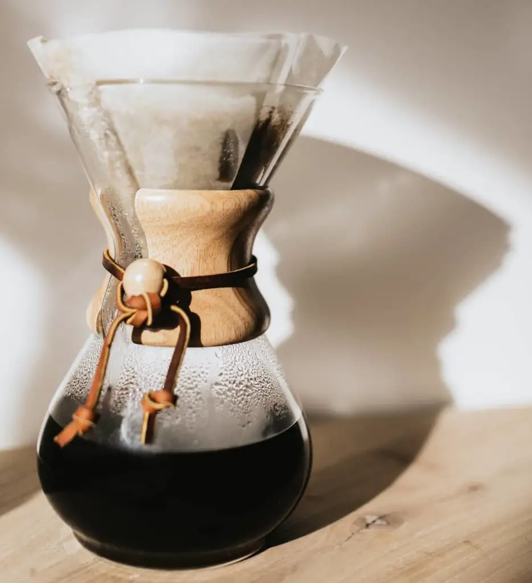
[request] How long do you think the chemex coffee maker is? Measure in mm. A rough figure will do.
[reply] 246 mm.
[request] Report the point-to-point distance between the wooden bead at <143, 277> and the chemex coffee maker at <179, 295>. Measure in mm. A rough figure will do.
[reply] 26 mm.
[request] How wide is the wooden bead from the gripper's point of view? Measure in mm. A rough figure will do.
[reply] 19 mm.
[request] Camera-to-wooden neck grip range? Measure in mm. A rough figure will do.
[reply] 494 mm.
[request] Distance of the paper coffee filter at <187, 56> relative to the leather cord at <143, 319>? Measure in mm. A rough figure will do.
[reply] 117 mm.
